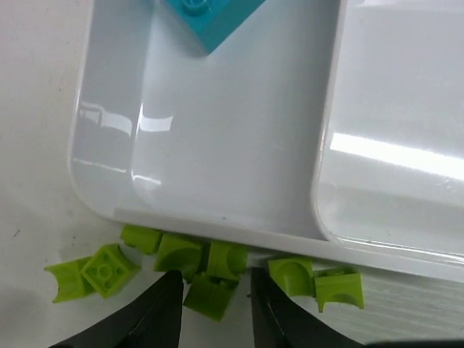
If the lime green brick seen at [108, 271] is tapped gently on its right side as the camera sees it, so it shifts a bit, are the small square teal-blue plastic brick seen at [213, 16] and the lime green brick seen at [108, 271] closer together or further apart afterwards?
Further apart.
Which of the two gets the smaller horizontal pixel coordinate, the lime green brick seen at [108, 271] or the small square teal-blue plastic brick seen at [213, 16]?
The lime green brick.
